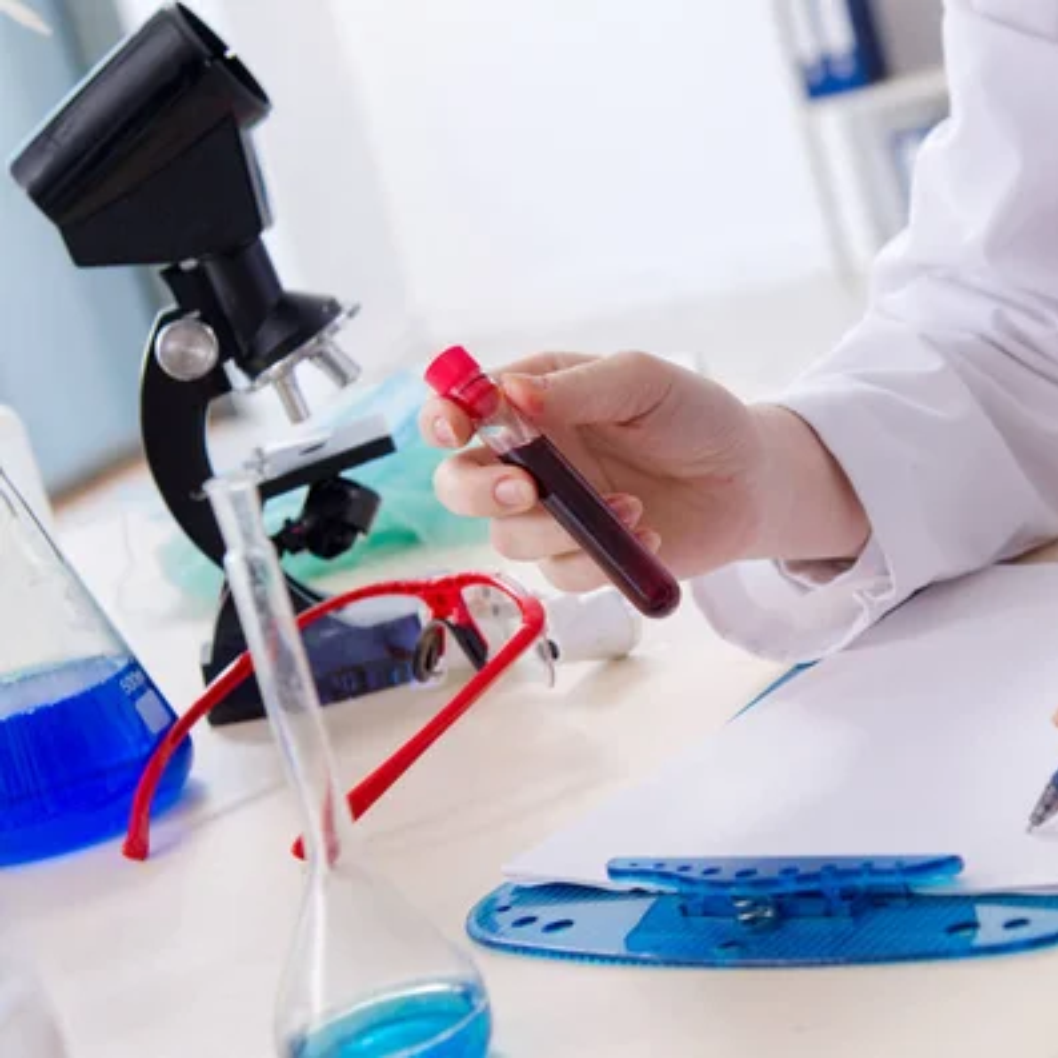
[request] From this vantage point, how far off is the blue clipboard seen at column 803, row 907, in inches? A rough figure will do. Say it as you would aloud.
[reply] Thirty-five inches.
[request] Could you check which is nearer to the camera, the white paper sheet seen at column 912, row 744 or the red safety glasses seen at column 422, row 654?
[reply] The white paper sheet.
[request] Seen from the camera, which is farther off, the point at column 728, row 534 or the point at column 619, row 878?
[reply] The point at column 728, row 534.
[request] depth from camera for the point at column 139, row 814
Answer in inches. A rough figure will do. Say it as you would aloud.
[reply] Forty-two inches.
[request] What's the z-distance of the point at column 739, row 654 from the camera, in inches? A rough figure will do. Say it as you would aloud.
[reply] Forty-five inches.
[request] how far between the red safety glasses seen at column 422, row 654 and the point at column 619, row 878
Answer in inches. A rough figure will do. Say it as you would aloud.
[reply] Eleven inches.
[request] distance from the point at column 739, row 654 to the white paper sheet seen at column 912, row 744, in inches? A rough figure will do. Say it as you would aloud.
[reply] Seven inches.
[request] What is the distance between the point at column 139, row 814 and the blue clipboard seen at column 803, row 907, measured point to point, in inches? A rough figure will do. Say it as you would aloud.
[reply] Twelve inches.
